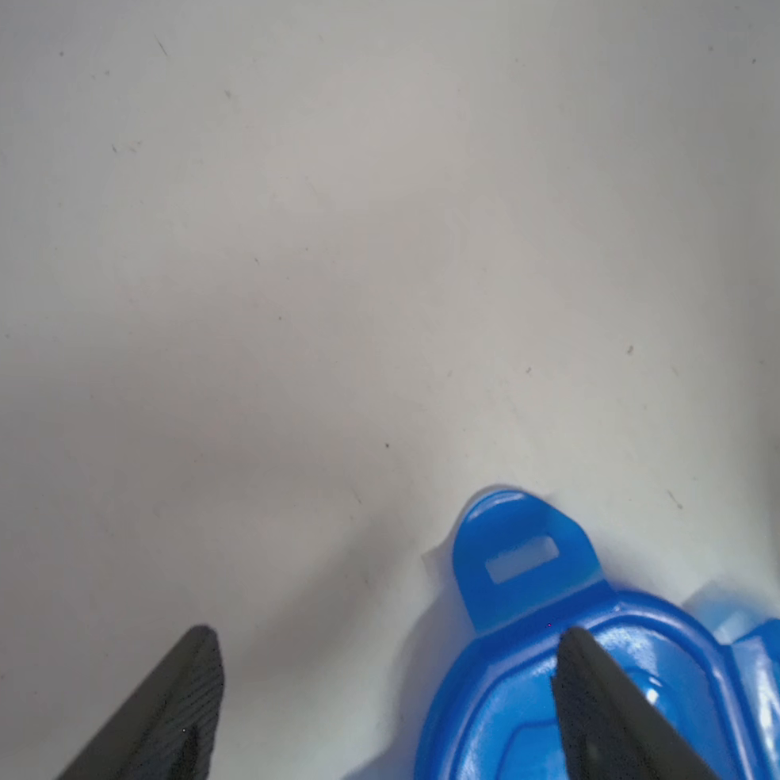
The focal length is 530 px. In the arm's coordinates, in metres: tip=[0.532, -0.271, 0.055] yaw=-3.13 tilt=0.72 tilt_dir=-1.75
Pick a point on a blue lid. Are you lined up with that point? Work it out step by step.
Blue lid: at (743, 695)
Spot straight below the gripper: (343, 601)
Gap right in the picture ≈ 0.101 m
Gap up in the picture ≈ -0.023 m
Picture right, in the arm's axes = (cos(yaw), sin(yaw)) = (cos(-3.13), sin(-3.13)) = (-1.000, -0.012)
Picture up, in the arm's axes = (-sin(yaw), cos(yaw)) = (0.012, -1.000)
Move = gap right · picture right + gap up · picture up = 0.101 · (-1.000, -0.012) + (-0.023) · (0.012, -1.000) = (-0.101, 0.022) m
Goal = tip + move = (0.532, -0.271) + (-0.101, 0.022) = (0.431, -0.249) m
Length of the move = √((-0.101)² + 0.022²) = 0.103 m
Lined up (within 0.02 m)? 0.103 ≥ 0.02, so no
